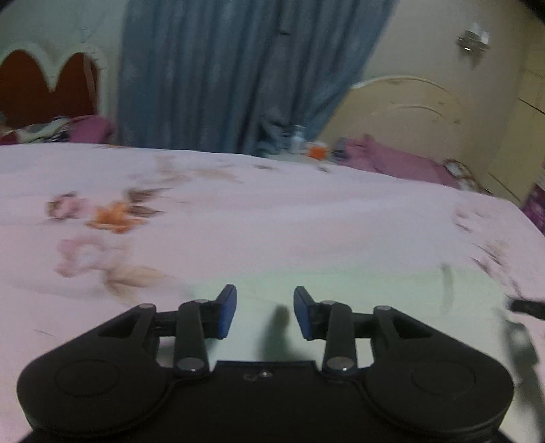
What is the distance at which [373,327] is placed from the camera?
8.9 centimetres

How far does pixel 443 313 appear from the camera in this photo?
0.203 metres

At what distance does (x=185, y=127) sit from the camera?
122.6 cm

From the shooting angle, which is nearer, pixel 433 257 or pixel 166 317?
pixel 166 317

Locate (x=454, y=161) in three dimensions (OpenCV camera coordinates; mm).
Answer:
(1600, -596, 1662)

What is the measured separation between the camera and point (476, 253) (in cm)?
31.4

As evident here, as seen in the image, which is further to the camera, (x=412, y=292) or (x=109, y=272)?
(x=412, y=292)

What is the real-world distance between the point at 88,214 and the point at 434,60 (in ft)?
6.506

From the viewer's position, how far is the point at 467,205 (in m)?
0.459

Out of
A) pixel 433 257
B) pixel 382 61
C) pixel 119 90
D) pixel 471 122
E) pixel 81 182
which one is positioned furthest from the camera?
pixel 471 122

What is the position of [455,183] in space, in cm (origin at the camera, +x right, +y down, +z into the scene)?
(143.1, -36.2, 150.4)

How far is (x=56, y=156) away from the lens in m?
0.253

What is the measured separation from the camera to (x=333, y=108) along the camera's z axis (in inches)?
50.31

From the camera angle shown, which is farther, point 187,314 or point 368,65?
point 368,65

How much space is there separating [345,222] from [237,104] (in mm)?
1136

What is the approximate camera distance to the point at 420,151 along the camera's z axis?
1.570 meters

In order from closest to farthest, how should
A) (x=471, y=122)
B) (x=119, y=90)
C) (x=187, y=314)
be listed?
1. (x=187, y=314)
2. (x=119, y=90)
3. (x=471, y=122)

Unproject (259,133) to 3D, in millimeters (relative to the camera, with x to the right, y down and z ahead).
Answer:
(-40, -536, 1313)

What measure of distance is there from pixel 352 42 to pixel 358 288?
1.436 metres

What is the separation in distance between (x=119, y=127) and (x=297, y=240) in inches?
53.29

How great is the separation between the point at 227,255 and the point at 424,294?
8.00 inches

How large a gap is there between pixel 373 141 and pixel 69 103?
1851 millimetres

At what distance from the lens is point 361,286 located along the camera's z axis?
214 millimetres
